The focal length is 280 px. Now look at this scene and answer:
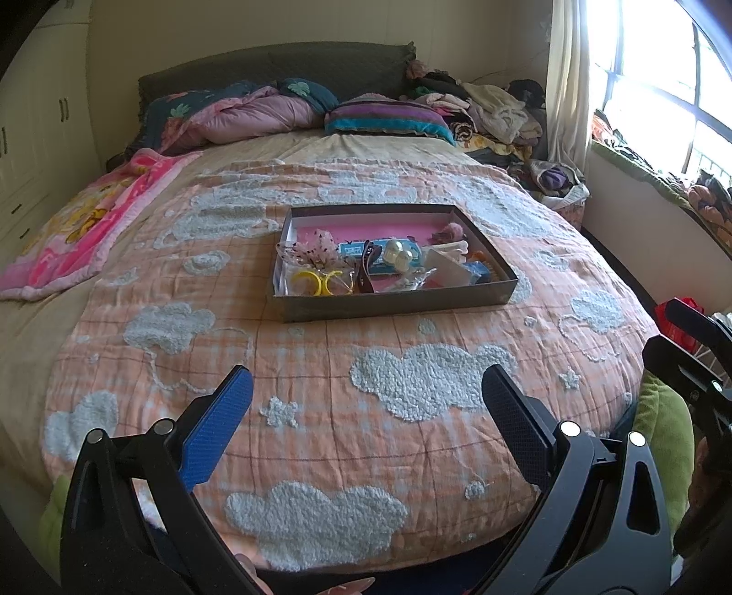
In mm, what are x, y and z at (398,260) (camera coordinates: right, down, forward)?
(44, -41, 369)

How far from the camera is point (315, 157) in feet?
2.737

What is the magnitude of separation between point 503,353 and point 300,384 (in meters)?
0.224

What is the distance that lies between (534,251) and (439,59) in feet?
7.062

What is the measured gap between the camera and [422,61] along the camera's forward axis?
164.0cm

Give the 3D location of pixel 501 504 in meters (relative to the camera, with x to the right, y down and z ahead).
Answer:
(0.130, 0.203, 0.188)

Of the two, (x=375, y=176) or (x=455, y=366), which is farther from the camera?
(x=375, y=176)

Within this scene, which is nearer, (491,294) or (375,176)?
(491,294)

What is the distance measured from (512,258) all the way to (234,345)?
0.430m

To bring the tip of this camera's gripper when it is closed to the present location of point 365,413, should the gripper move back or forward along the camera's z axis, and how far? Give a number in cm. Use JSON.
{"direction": "forward", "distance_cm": 10.7}

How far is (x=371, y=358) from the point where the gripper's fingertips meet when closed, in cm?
15.2

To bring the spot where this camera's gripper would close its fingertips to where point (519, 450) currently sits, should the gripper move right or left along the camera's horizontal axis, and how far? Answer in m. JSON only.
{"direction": "right", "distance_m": 0.051}

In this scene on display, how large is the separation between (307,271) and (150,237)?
1.315 ft

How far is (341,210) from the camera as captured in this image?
0.467 metres

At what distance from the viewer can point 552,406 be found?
0.240 meters

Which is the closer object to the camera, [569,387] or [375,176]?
[569,387]

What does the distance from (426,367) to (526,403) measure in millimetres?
207

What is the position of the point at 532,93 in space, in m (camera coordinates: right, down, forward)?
(1.250, -1.481, 1.437)

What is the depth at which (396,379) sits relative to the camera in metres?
0.265

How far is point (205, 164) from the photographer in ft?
2.823

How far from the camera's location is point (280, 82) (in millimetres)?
1098

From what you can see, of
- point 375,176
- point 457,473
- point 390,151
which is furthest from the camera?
point 390,151

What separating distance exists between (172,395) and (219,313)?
0.119 m

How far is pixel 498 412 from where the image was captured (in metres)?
0.092

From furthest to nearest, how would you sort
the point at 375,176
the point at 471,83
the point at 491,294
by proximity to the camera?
the point at 471,83
the point at 375,176
the point at 491,294

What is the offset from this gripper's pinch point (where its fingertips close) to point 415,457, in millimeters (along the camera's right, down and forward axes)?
(43, 108, 79)

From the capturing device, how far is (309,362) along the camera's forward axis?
0.892ft
